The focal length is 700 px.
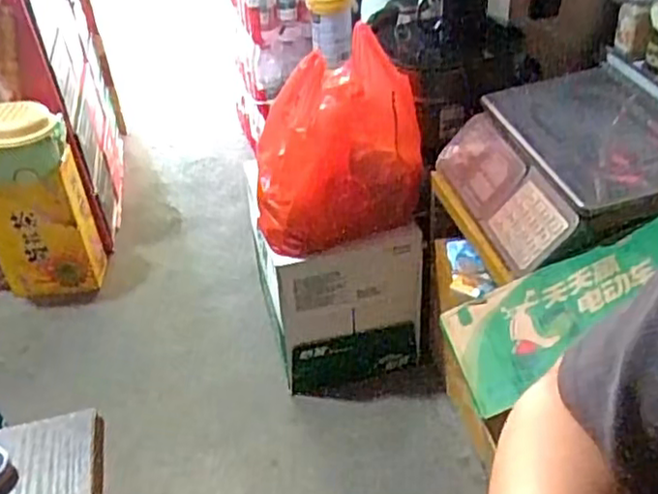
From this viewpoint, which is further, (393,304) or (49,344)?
(49,344)

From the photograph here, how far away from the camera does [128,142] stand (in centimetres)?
223.5

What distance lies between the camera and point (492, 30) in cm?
125.0

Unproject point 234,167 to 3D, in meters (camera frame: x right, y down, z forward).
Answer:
(-0.273, -0.231, 2.023)

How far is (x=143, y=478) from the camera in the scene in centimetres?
129.0

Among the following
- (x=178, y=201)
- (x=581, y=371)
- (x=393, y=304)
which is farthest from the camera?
(x=178, y=201)

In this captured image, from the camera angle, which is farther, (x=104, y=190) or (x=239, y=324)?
(x=104, y=190)

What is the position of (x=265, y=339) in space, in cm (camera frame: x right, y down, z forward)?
(-14.0, 20.4, 154.7)

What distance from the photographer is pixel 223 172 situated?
2.041 metres

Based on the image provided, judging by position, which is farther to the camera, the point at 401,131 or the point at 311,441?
the point at 311,441

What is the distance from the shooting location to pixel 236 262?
1743 mm

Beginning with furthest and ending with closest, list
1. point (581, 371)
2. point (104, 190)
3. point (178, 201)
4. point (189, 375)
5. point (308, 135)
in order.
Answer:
point (178, 201), point (104, 190), point (189, 375), point (308, 135), point (581, 371)

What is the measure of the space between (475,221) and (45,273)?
3.587 ft

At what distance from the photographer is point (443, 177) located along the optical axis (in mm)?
1176

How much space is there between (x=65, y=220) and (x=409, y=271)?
802 mm

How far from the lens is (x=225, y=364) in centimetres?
151.1

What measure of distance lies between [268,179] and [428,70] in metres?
0.332

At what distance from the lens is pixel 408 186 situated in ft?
4.283

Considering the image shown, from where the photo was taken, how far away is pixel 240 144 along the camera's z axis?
2.456 meters

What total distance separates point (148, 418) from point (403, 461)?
0.512m

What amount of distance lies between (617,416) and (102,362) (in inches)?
53.23

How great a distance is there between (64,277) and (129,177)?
475 mm

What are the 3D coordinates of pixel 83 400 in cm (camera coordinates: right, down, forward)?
(-51.3, 32.1, 146.5)
